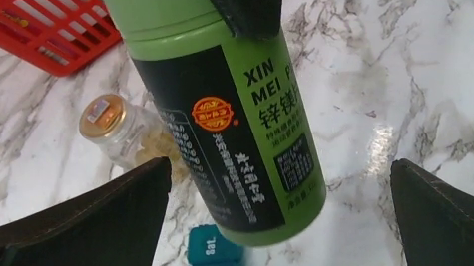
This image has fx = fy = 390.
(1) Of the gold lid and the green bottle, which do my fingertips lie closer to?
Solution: the green bottle
